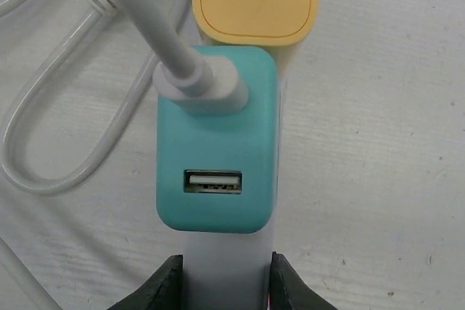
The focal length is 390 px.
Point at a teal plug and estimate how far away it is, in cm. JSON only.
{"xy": [216, 156], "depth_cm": 10.4}
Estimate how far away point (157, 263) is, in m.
0.205
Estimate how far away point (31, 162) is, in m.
0.196
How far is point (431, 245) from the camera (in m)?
0.217
